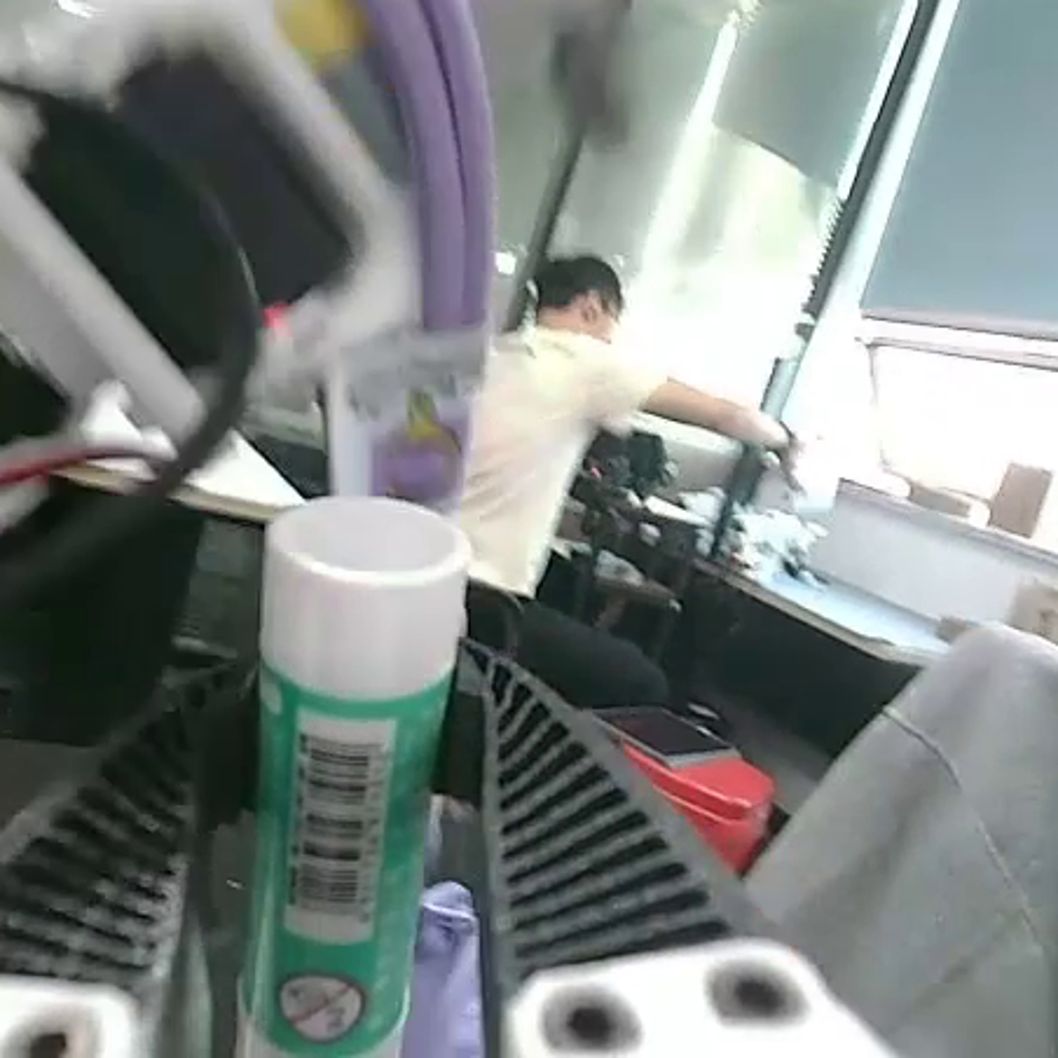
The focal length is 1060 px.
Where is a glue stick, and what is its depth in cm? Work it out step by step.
Location: (354, 754)
Edges: (258, 774), (429, 783)
Size in pixels = √((429 - 258)² + (783 - 774)²) = 171 px
Real size ≈ 1.9 cm
Distance = focal length × real size / size in pixels = 1060 × 1.9 / 171 = 11.8 cm
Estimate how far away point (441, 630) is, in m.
0.11
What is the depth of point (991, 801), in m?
0.60
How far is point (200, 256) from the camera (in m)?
0.12
